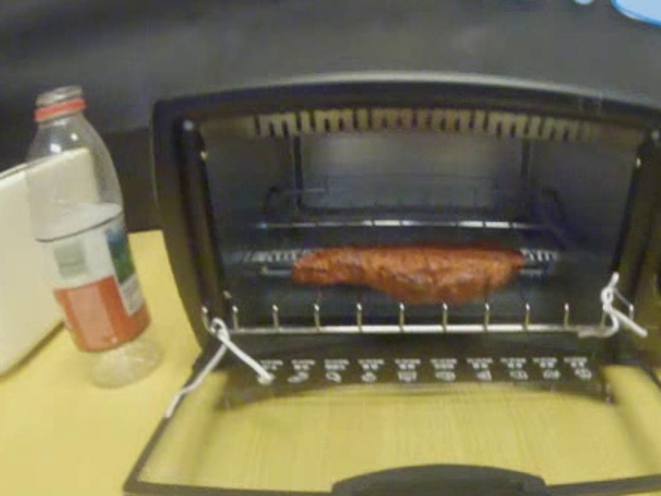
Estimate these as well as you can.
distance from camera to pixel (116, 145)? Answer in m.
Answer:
0.587
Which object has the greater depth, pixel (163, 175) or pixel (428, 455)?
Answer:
pixel (163, 175)
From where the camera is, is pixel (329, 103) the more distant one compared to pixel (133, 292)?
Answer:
no
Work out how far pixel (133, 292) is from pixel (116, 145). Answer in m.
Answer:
0.368
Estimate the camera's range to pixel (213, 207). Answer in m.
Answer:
0.280
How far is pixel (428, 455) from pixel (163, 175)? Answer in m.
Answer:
0.226
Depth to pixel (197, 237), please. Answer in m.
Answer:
0.281
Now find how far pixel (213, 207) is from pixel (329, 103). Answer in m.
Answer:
0.098
